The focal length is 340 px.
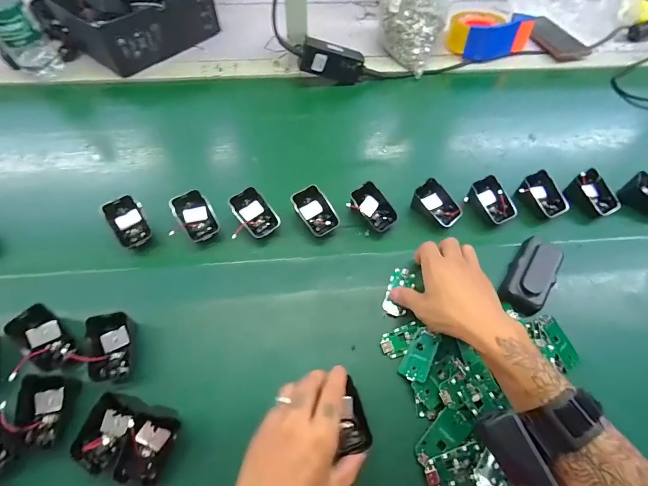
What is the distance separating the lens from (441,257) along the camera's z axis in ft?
1.289

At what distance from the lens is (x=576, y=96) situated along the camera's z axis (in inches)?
28.19

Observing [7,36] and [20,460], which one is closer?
[20,460]

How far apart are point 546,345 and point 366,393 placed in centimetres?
24.5

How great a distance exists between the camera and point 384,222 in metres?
0.486

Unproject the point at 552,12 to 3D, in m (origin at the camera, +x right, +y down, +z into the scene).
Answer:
(0.519, -0.524, 0.783)

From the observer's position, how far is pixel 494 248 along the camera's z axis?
561mm

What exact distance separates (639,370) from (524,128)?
1.756ft

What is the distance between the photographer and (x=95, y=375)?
0.370 m

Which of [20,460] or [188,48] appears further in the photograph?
[188,48]

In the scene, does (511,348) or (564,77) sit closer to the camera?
(511,348)

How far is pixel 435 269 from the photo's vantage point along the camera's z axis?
0.370m

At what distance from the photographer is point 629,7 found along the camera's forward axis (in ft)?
2.434

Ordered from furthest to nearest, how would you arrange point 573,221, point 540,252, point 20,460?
point 573,221 > point 540,252 > point 20,460

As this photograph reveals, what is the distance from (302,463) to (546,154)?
1.946ft

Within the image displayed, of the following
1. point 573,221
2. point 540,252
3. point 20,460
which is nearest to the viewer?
point 20,460

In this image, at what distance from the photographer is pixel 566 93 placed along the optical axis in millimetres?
725

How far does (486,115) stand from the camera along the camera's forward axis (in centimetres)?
84.1

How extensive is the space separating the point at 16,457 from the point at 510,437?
46.0 cm

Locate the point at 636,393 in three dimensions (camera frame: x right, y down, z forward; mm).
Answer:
(515, 249, 568)

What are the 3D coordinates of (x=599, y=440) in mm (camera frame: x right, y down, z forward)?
(213, 153, 266)

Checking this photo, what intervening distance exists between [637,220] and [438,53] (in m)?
0.486

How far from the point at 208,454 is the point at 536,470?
0.356m
